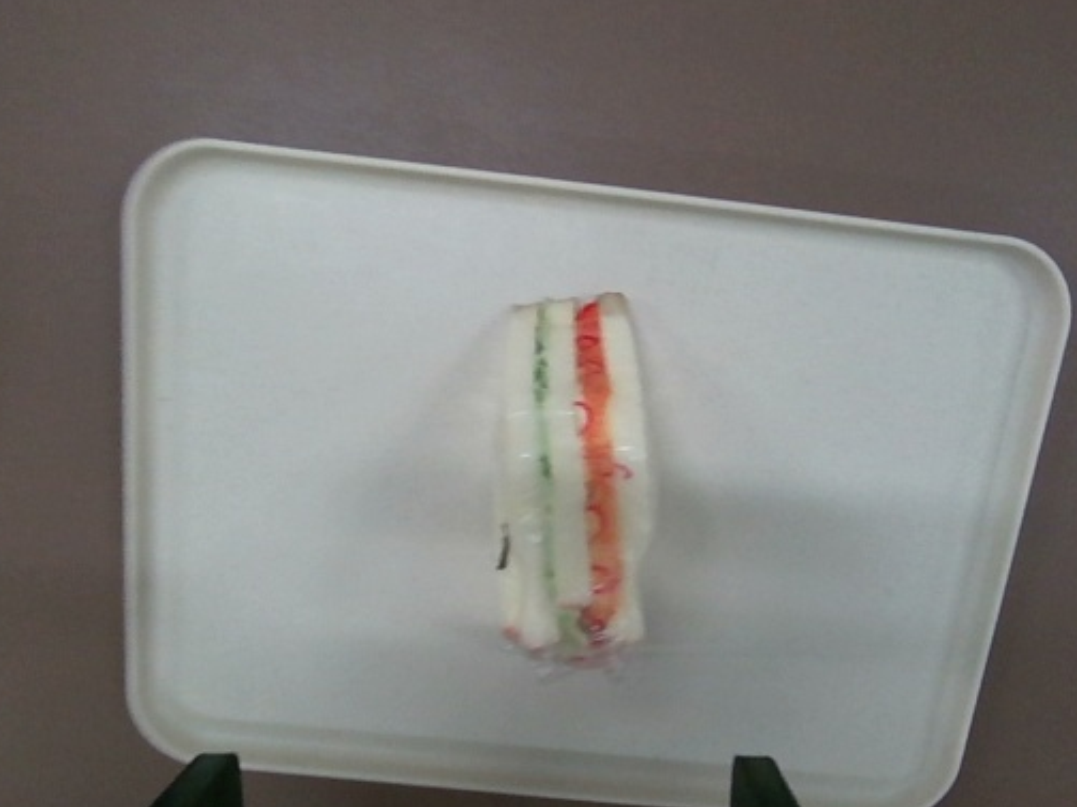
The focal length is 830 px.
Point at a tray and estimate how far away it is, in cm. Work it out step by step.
Location: (851, 374)
Endpoints: (124, 441), (1014, 546)
Size in the image = √((1014 − 124)² + (546 − 441)²) = 896 px
Real size ≈ 38.6 cm
Depth = focal length × real size ÷ size in the image = 830 × 38.6 ÷ 896 = 35.8 cm
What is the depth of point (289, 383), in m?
0.342
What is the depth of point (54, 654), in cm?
36.9
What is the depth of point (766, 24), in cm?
31.5
